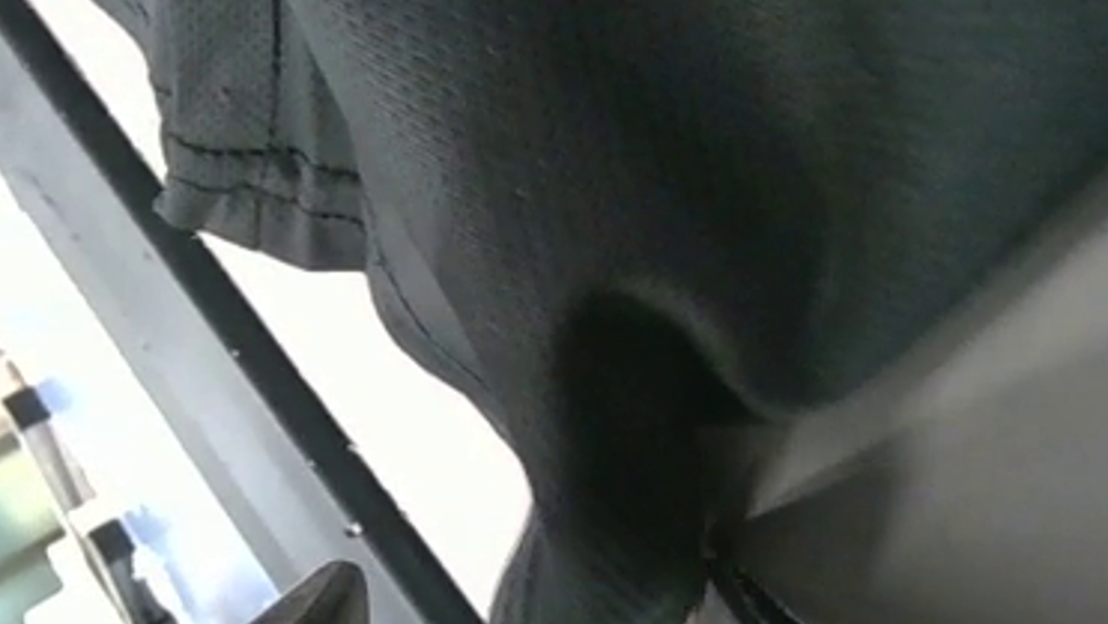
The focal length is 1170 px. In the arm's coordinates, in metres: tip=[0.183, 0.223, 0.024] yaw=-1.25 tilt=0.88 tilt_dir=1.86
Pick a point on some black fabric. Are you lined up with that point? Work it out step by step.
Black fabric: pixel (676, 34)
Where the gripper would land if lowered straight down: (632, 515)
Error right in the picture ~ 0.008 m
Error up in the picture ~ 0.077 m
Picture right, in the arm's axes = (cos(yaw), sin(yaw)) = (cos(-1.25), sin(-1.25)) = (0.315, -0.949)
Picture up, in the arm's axes = (-sin(yaw), cos(yaw)) = (0.949, 0.315)
Move = error right * picture right + error up * picture up = 0.008 * (0.315, -0.949) + 0.077 * (0.949, 0.315) = (0.076, 0.017) m
New position = tip + move = (0.183, 0.223) + (0.076, 0.017) = (0.259, 0.240) m
Length of the move = sqrt(0.076**2 + 0.017**2) = 0.078 m
Lined up (within 0.02 m)? 0.078 >= 0.02, so no
